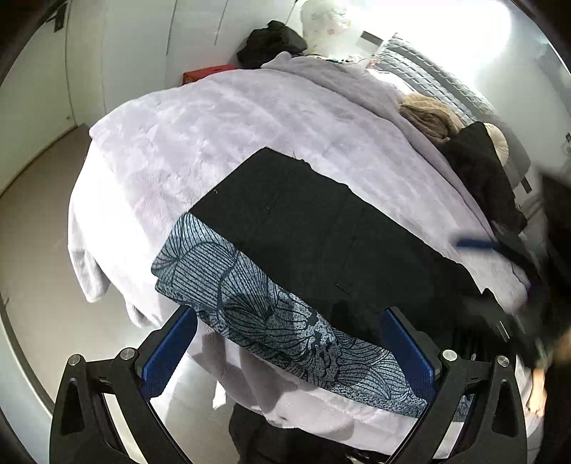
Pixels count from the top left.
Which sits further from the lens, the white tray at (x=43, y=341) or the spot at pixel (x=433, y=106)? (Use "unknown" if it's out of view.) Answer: unknown
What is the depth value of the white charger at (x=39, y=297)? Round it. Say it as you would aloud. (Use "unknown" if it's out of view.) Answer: unknown
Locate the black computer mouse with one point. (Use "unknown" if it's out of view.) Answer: unknown
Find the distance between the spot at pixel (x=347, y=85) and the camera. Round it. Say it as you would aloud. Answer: forty-seven centimetres
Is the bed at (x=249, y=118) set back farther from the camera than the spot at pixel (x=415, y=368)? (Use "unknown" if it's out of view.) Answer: yep
